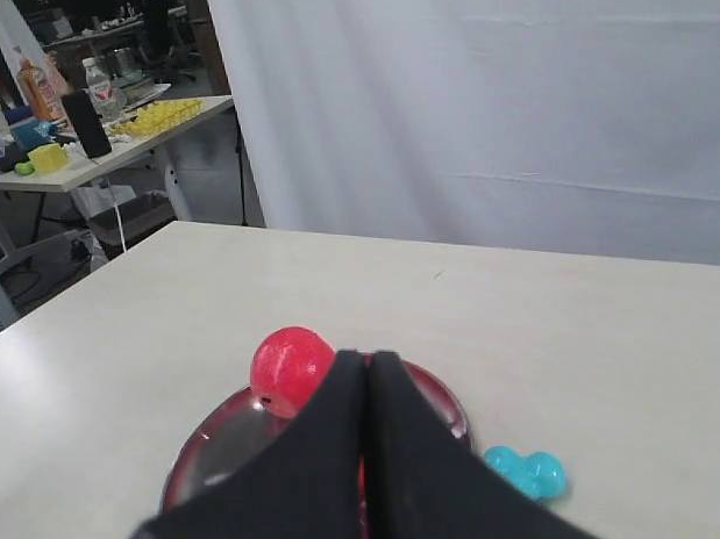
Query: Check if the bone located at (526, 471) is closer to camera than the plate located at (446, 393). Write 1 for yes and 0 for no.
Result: 1
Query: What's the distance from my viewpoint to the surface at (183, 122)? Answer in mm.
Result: 1949
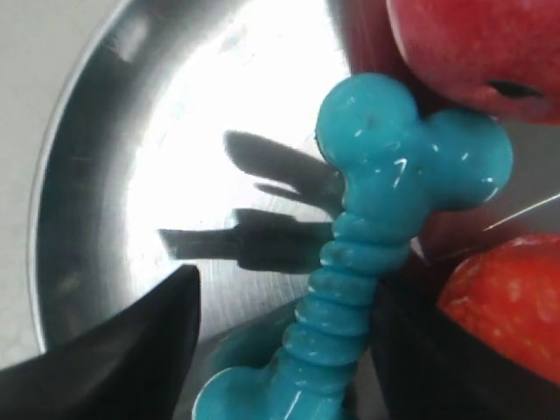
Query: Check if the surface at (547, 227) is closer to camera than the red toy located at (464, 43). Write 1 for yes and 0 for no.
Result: 0
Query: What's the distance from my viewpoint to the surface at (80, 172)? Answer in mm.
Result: 146
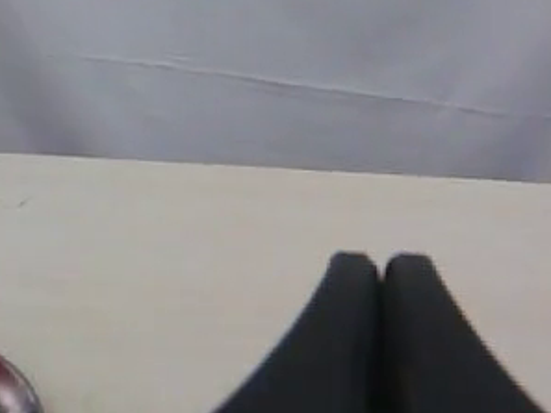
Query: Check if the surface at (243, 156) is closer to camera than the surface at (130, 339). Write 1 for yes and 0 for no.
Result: 0
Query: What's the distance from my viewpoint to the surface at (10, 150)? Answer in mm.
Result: 1158
